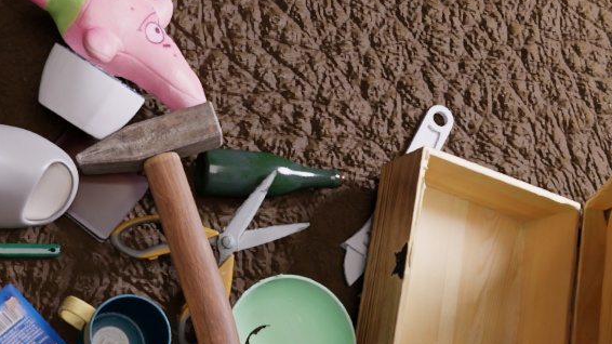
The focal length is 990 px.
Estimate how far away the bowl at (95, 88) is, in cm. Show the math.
Edge pixels: (44, 65), (132, 119)
Actual size ≈ 11.2 cm
Size in the image = sqrt((132 - 44)^2 + (119 - 65)^2) = 103 px
Depth = focal length * actual size / size in the image = 990 * 11.2 / 103 = 107.7 cm
